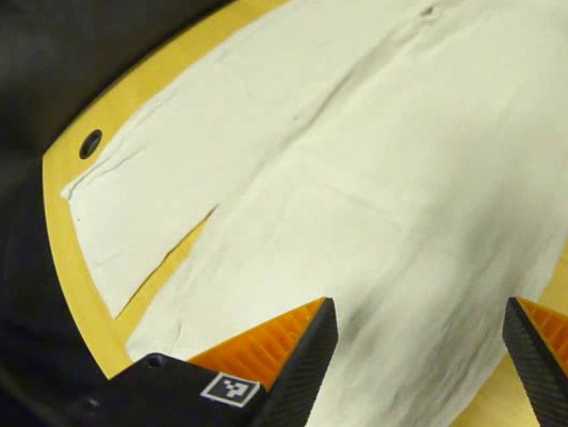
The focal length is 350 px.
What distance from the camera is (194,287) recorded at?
234mm

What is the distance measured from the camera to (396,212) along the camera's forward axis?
195 mm

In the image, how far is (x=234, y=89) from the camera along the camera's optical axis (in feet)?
0.994

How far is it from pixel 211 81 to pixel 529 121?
297 mm

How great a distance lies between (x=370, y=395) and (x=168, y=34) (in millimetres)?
550

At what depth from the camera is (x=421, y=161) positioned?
0.653ft

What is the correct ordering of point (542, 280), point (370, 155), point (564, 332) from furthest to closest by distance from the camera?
1. point (370, 155)
2. point (542, 280)
3. point (564, 332)

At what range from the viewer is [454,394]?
0.478 feet

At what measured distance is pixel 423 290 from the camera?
17.3cm

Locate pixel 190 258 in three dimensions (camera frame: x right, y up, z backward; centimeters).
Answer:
(-7.1, -3.8, -24.4)

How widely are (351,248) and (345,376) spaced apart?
87 millimetres

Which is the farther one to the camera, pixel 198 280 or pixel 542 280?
pixel 198 280

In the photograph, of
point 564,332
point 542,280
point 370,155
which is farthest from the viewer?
point 370,155

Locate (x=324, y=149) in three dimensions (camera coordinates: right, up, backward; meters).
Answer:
(0.027, 0.050, -0.233)

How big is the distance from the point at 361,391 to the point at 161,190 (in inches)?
8.82

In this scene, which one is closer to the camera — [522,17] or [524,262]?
[524,262]

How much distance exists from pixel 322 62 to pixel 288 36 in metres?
0.077

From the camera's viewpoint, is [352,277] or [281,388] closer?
[281,388]

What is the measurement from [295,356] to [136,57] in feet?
1.696

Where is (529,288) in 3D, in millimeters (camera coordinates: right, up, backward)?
(127, -53, -147)

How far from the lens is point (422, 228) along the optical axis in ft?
0.607

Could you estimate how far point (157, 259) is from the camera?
0.837 feet

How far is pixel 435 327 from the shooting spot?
16.3 cm
